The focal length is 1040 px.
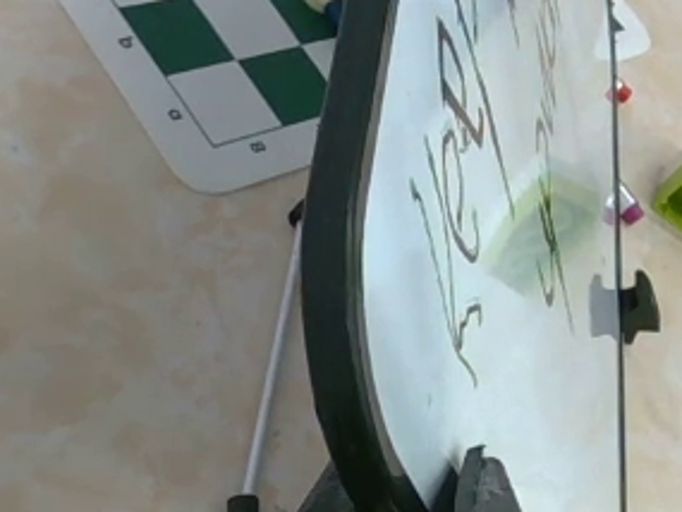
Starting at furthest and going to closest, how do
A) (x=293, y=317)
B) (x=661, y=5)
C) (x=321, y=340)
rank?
(x=661, y=5)
(x=293, y=317)
(x=321, y=340)

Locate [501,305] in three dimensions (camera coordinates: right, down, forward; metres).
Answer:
(0.029, 0.009, 0.188)

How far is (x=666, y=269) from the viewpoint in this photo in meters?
0.51

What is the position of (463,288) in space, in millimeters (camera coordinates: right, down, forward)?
(19, 5, 160)

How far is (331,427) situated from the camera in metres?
0.11

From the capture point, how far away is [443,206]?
6.03 inches

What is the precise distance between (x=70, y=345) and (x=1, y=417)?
35mm

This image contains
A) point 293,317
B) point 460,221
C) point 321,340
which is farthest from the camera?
point 293,317

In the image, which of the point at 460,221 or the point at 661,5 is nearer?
the point at 460,221

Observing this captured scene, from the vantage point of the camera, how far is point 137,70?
1.410 ft

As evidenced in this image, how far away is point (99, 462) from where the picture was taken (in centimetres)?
33.4

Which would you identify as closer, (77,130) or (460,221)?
(460,221)

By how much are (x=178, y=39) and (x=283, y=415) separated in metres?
0.17

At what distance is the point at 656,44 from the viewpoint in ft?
2.03

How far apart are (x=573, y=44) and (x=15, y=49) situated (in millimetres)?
212

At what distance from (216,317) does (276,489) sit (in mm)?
68

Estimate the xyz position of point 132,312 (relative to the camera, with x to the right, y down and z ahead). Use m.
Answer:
(-0.072, 0.020, 0.369)

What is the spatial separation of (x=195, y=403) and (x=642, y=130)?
32.0 centimetres

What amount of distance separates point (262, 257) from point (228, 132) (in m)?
0.06

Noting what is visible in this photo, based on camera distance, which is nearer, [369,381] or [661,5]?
[369,381]

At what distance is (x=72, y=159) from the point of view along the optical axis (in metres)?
0.39

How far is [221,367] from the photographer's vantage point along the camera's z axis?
371 mm

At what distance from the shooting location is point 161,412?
35.2cm
